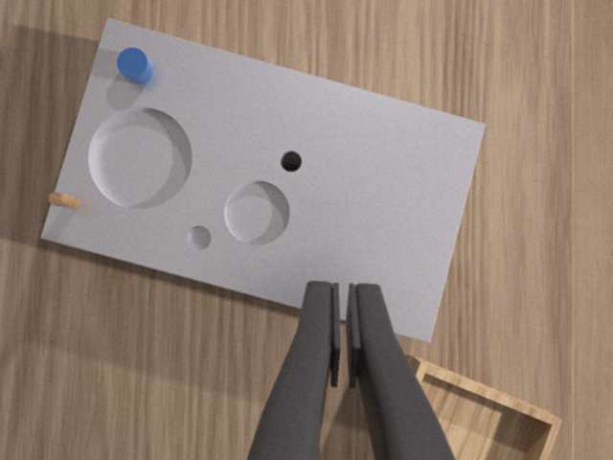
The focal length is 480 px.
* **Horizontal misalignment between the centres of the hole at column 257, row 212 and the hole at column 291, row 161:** 0.03 metres
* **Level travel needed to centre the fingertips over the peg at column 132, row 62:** 0.13 metres
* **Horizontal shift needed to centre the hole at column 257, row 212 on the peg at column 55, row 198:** 0.08 metres
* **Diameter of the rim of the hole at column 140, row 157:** 0.05 metres
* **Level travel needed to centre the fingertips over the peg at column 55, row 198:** 0.12 metres
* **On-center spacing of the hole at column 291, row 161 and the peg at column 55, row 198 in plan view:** 0.10 metres
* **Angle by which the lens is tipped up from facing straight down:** 3 deg
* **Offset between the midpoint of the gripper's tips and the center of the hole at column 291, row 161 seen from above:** 0.06 metres
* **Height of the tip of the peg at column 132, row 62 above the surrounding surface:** 0.01 metres
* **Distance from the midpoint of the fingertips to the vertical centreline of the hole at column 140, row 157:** 0.10 metres
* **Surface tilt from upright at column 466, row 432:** 90 deg
